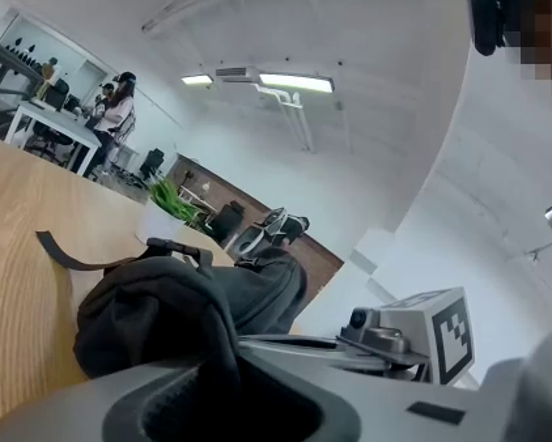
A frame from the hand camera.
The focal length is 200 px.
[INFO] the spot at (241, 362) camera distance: 7.8 centimetres
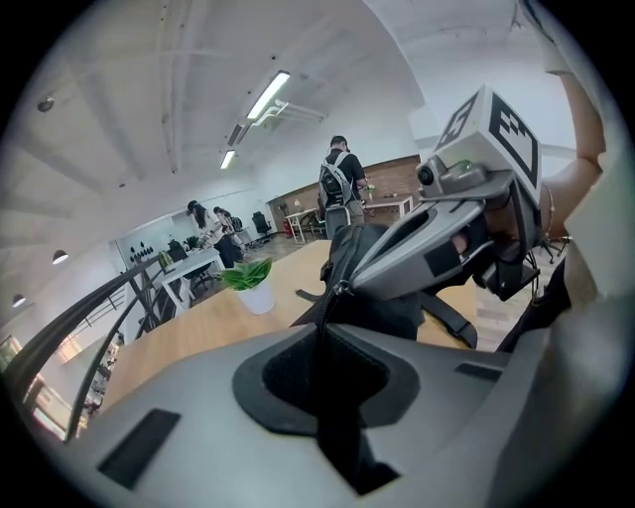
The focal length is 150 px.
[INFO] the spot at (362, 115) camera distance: 213.0 centimetres
